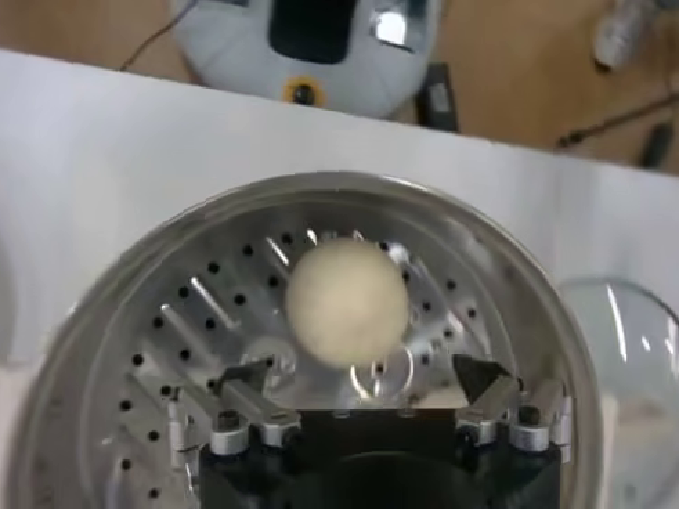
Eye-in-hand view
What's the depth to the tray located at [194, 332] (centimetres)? 27.2 cm
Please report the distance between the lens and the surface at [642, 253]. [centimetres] 51.2 cm
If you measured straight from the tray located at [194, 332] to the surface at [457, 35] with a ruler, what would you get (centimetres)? 123.1 cm
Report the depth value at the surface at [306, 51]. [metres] 0.919 m
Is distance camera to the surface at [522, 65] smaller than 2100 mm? yep
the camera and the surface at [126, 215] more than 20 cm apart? yep
